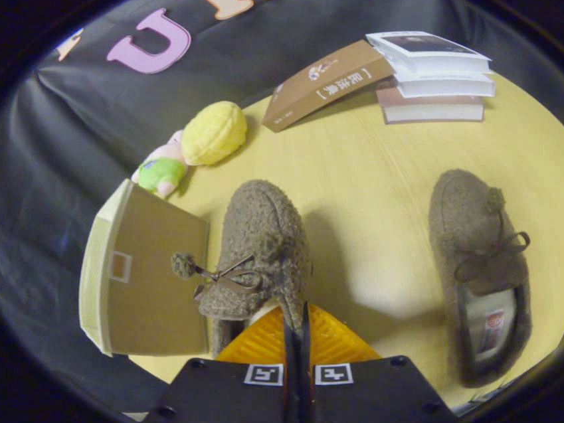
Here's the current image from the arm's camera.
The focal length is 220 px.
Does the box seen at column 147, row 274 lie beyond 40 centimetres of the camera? No
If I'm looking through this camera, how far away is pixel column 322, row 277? Approximately 24.6 centimetres
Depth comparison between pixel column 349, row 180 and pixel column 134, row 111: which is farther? Pixel column 134, row 111
